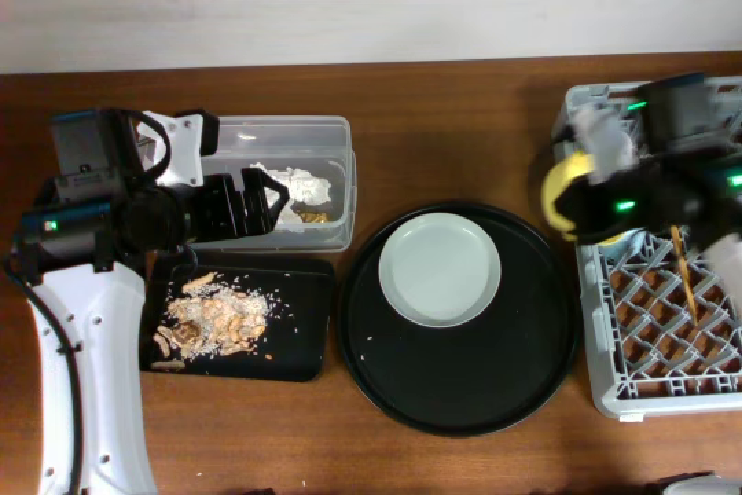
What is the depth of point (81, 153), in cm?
49.9
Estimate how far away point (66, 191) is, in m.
0.501
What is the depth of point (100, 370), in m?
0.416
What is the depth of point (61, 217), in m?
0.451
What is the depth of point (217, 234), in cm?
61.7
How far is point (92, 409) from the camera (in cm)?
40.6
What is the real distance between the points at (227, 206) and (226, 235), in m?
0.029
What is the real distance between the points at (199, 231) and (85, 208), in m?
0.154
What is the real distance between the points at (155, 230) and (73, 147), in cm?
8.9
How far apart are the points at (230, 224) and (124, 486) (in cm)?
27.6
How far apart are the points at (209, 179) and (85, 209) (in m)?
0.161
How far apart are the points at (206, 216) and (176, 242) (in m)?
0.039
